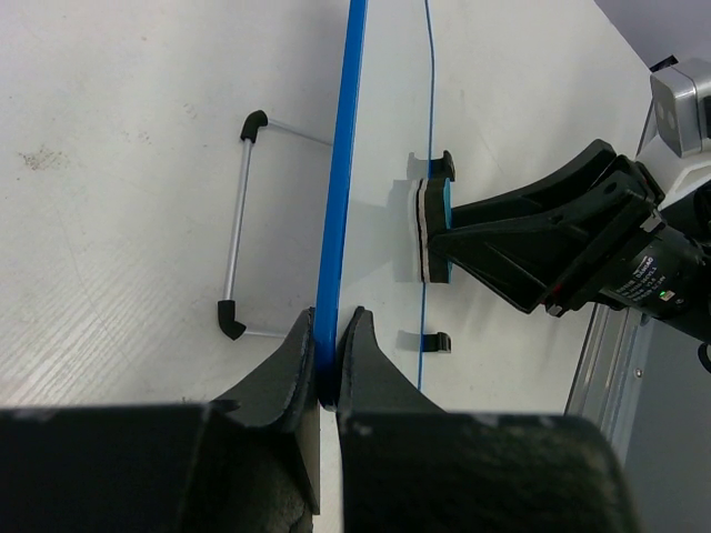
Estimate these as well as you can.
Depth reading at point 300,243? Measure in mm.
~308 millimeters
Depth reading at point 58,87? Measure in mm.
~254 millimeters
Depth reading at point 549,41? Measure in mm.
~511 millimeters
